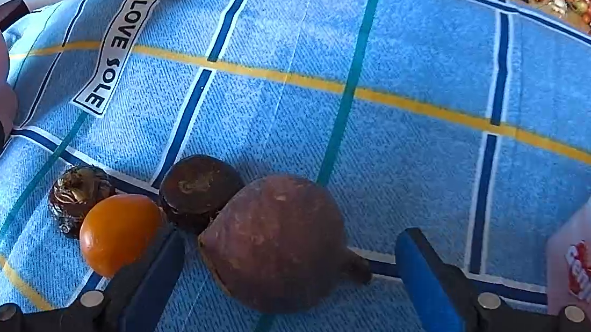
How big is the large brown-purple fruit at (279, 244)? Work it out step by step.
Actual span ~ 4.5 cm
Edge pixels: (235, 194), (326, 296)
Apparent span = sqrt((326 - 235)**2 + (296 - 194)**2) = 137 px
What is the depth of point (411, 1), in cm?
16.5
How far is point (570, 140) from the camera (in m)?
0.129
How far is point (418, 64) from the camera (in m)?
0.158
